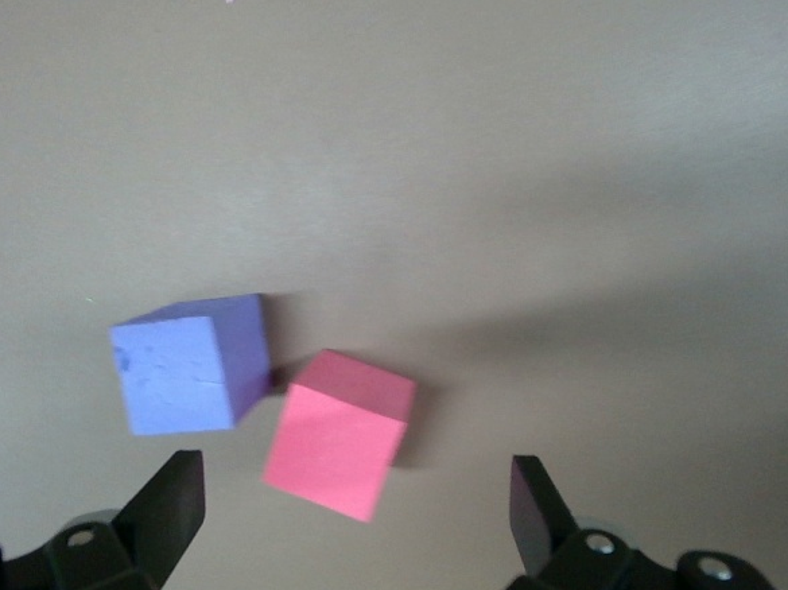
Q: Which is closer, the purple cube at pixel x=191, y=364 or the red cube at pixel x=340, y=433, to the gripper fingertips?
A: red cube
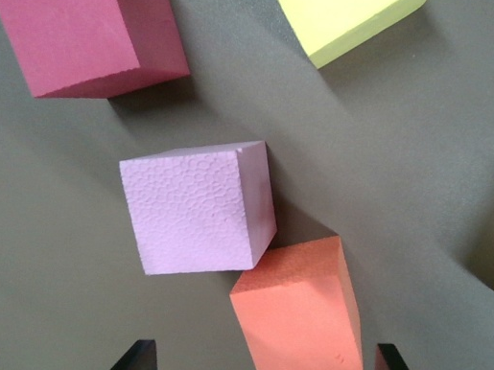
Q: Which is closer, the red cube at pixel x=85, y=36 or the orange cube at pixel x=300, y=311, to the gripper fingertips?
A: orange cube
